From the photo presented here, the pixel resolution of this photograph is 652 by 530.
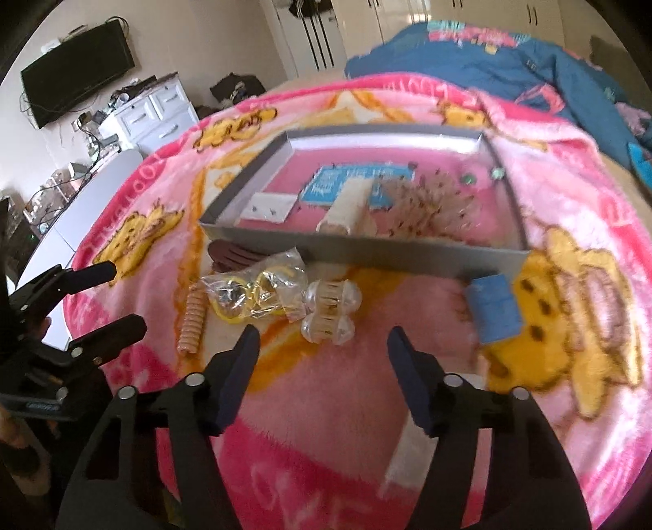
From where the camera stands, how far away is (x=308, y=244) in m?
0.20

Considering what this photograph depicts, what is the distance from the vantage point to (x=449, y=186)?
19.4 cm

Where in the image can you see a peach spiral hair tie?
(192, 321)

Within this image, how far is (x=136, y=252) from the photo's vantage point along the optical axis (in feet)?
0.92

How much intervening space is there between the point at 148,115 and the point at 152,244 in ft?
4.29

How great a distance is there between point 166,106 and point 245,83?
935 millimetres

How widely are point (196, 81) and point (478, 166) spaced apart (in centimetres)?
233.8

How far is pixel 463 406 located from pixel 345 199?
17.6 centimetres

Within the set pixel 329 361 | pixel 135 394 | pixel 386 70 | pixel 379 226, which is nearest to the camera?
pixel 135 394

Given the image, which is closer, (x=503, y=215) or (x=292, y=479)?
(x=292, y=479)

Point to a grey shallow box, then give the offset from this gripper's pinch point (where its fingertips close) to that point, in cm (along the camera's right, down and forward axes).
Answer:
[366,255], offset (3.1, -4.6, 5.9)

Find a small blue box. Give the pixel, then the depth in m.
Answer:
(492, 312), 0.129 m

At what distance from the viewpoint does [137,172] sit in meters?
0.45

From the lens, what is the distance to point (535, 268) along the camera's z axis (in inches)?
6.21

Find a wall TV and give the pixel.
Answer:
(76, 65)

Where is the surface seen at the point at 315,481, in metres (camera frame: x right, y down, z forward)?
(-0.005, 0.125, 0.107)

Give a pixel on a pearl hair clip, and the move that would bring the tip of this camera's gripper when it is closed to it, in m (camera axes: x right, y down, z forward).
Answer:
(330, 312), offset (0.003, -0.009, 0.024)

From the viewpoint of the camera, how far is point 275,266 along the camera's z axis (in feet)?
0.61

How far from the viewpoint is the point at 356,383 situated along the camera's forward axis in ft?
0.47

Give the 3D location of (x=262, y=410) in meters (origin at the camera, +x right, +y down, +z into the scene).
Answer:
(-0.041, 0.095, 0.144)

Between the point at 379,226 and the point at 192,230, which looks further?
the point at 192,230

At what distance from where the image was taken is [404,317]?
0.17 m

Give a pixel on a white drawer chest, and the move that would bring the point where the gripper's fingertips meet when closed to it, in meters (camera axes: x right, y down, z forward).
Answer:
[150,114], offset (-1.001, -0.918, 0.842)
